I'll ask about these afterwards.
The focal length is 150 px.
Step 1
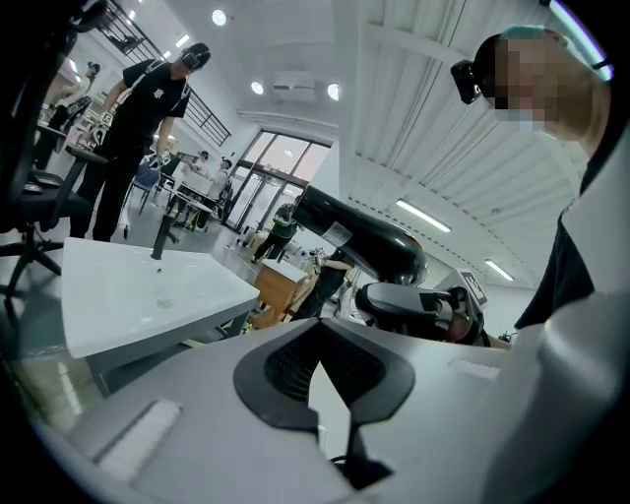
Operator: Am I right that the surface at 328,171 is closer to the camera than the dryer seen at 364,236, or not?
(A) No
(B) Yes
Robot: (A) No
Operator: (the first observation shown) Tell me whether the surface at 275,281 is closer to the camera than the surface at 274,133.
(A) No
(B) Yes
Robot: (B) Yes
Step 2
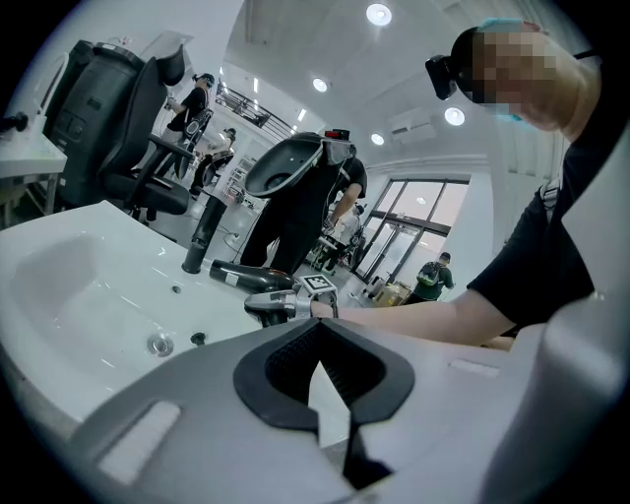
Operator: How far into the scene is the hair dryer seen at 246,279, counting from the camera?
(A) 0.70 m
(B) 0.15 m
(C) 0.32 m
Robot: (C) 0.32 m
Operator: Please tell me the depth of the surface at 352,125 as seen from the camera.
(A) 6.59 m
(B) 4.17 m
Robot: (B) 4.17 m
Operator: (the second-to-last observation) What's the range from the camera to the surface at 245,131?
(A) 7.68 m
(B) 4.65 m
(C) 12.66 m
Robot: (B) 4.65 m
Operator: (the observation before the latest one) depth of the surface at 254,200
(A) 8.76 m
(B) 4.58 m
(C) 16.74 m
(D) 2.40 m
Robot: (B) 4.58 m
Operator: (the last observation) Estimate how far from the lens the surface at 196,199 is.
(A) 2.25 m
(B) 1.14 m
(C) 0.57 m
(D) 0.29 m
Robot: (A) 2.25 m
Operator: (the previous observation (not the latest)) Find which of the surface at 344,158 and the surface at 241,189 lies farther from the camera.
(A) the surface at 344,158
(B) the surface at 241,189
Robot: (B) the surface at 241,189
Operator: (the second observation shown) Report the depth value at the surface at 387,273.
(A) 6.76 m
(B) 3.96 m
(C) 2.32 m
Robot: (B) 3.96 m
